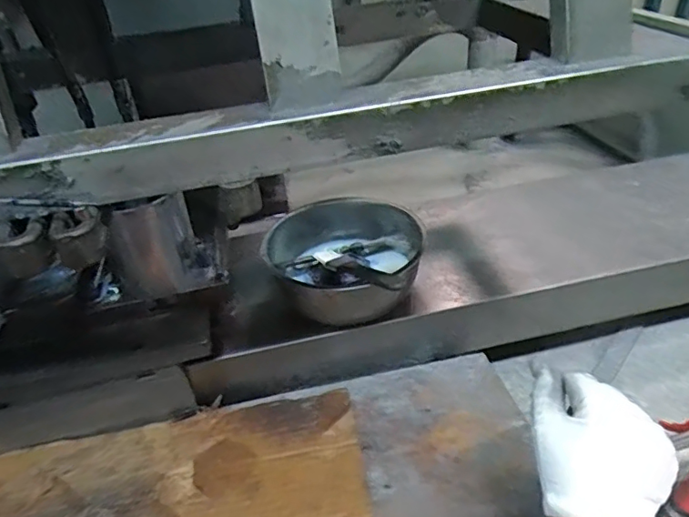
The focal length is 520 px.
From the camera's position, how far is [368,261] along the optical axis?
26.05 inches

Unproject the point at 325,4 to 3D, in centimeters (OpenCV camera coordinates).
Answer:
(-1.3, -17.8, 36.7)

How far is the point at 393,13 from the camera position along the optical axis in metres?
0.646

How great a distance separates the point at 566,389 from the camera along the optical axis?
40.4cm

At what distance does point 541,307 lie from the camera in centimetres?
63.4

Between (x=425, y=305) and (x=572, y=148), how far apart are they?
2.508 ft

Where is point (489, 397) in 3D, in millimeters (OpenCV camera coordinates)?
(158, 151, 571)

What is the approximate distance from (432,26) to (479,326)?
0.392 meters

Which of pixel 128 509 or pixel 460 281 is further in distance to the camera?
pixel 460 281

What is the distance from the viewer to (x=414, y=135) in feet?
1.293

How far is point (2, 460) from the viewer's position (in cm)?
55.9

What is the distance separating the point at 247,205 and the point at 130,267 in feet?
0.704

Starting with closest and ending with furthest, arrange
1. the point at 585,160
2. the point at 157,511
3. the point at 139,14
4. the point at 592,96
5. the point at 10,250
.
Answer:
the point at 10,250 < the point at 592,96 < the point at 157,511 < the point at 139,14 < the point at 585,160

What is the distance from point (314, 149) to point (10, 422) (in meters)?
0.445

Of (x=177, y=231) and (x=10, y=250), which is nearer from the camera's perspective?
(x=10, y=250)

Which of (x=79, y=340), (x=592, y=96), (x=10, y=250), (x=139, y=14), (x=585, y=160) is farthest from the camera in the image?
(x=585, y=160)

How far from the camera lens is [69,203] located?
0.361 metres

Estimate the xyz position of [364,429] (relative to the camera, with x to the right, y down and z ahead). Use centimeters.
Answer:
(2.1, 17.9, 54.9)

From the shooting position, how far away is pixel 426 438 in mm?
534

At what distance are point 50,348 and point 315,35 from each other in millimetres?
411

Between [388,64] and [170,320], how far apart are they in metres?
0.751

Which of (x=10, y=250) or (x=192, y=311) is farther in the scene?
(x=192, y=311)

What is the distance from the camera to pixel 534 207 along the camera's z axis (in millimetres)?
760
